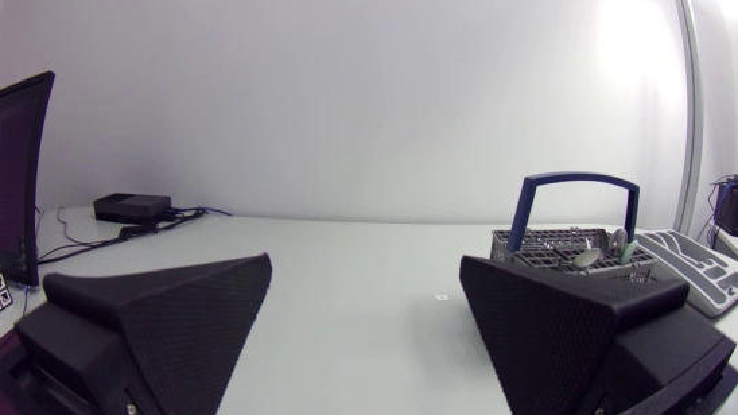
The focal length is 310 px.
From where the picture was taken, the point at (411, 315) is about 40.5 cm away.
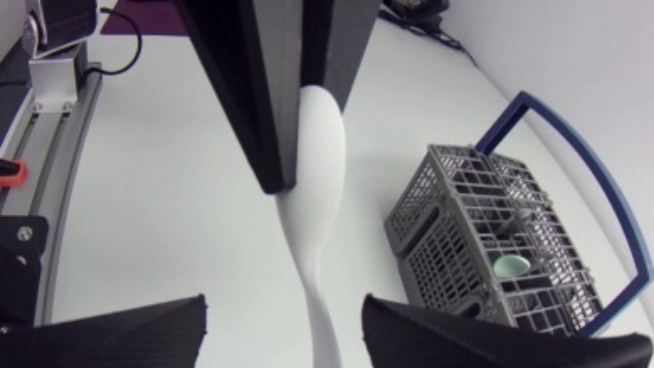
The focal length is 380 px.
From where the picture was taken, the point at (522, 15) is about 82.4 cm away.
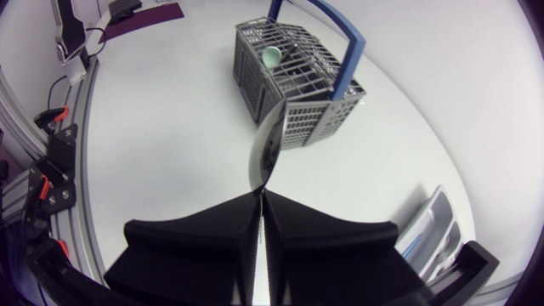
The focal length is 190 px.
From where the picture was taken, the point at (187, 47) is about 44.8 cm away.
